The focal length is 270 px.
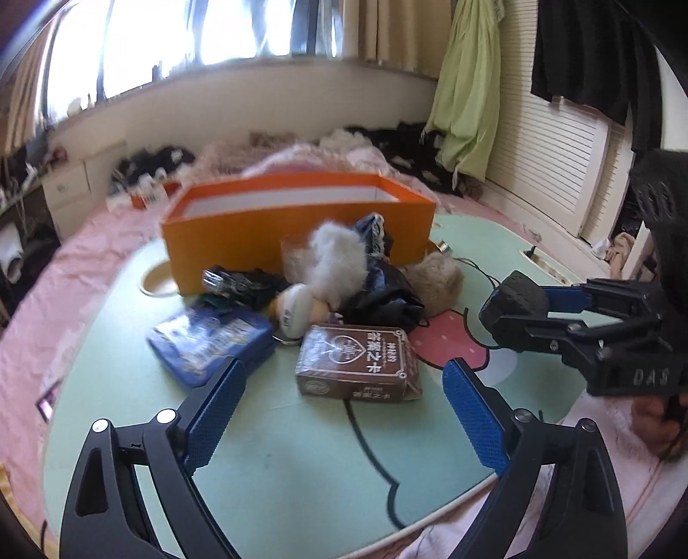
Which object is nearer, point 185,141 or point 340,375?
point 340,375

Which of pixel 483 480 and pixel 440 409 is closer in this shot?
pixel 483 480

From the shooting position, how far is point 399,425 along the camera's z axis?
169 millimetres

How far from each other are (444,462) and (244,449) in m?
0.136

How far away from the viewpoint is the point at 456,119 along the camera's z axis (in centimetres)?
104.7

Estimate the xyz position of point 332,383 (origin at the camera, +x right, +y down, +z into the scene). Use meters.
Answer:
(-0.006, 0.066, 0.169)

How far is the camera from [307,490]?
123 mm

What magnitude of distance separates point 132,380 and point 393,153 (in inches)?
54.18

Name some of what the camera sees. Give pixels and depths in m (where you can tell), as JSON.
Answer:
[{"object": "black textured block", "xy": [514, 292]}, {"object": "blue tin", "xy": [210, 344]}, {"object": "brown card box", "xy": [357, 365]}, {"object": "orange box", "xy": [296, 232], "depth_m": 0.259}, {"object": "green table", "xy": [279, 451], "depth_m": 0.142}]

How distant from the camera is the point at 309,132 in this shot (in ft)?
4.080

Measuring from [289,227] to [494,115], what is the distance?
51.86 inches

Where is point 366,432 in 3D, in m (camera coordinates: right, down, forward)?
(0.018, 0.101, 0.162)

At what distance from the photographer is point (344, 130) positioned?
3.893 ft

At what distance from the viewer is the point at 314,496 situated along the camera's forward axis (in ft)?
0.394

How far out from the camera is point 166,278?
26.2cm

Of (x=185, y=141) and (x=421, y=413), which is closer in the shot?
(x=421, y=413)

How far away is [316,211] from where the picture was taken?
0.838 feet

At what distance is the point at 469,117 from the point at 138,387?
1.464 m
